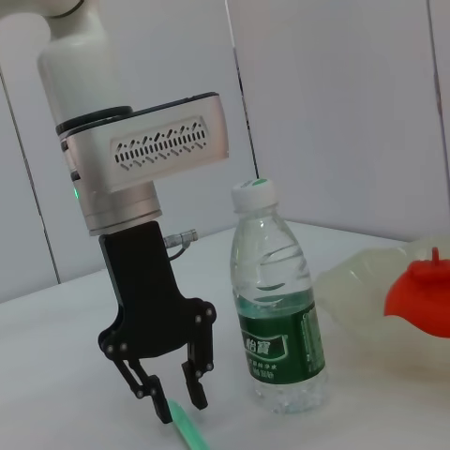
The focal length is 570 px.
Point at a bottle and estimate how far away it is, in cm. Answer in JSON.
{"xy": [272, 283], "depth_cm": 41.6}
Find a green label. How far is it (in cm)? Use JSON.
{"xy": [284, 347], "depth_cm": 41.8}
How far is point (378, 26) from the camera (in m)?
0.740
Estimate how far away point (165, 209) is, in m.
1.028
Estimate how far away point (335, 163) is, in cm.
88.6
